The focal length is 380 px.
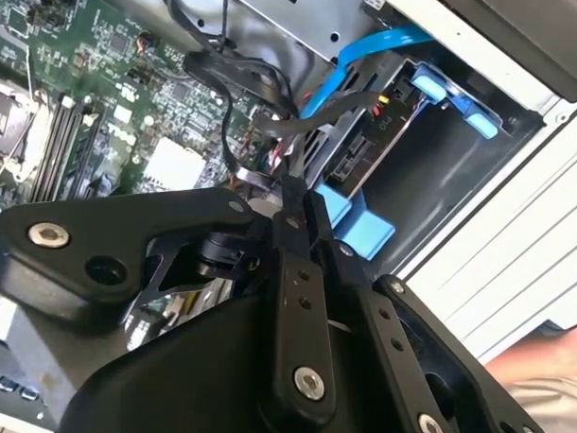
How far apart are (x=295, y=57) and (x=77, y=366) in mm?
294

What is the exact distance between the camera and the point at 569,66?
0.498 feet

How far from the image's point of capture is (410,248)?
0.22 m

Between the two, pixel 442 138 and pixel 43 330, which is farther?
pixel 442 138

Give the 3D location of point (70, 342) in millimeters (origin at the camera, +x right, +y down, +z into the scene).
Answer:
(-38, 22, 64)

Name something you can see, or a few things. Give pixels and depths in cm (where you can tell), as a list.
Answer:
- dark wire (226, 136)
- disk (361, 150): 19.7 cm

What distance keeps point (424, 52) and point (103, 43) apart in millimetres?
257

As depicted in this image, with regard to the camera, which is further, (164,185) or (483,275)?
(483,275)

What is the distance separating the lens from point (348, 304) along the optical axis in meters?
0.10

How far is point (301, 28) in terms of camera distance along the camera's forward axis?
215 mm

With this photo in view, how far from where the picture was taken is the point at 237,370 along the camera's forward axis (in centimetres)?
7.0

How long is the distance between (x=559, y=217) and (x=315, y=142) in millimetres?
282

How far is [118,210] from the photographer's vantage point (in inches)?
3.35

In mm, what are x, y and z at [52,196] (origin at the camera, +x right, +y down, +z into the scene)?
(-226, -19, 353)

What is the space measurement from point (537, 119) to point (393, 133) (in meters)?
0.06

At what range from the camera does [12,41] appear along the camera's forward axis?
30.1cm

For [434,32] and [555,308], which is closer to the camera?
[434,32]

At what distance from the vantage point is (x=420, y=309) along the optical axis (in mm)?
112
